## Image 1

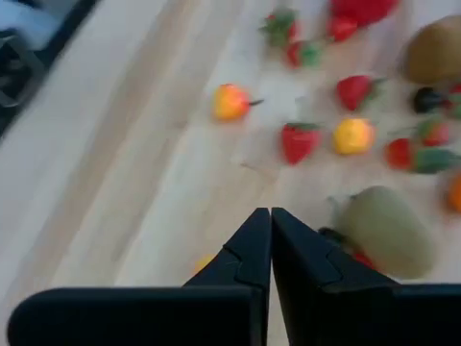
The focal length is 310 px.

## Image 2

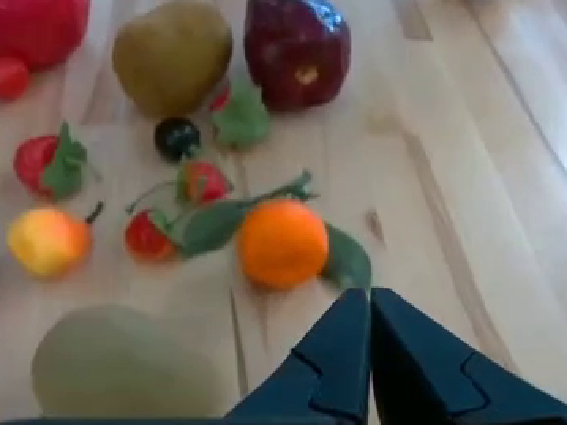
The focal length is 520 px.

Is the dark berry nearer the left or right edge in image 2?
left
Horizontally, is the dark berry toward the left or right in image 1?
right
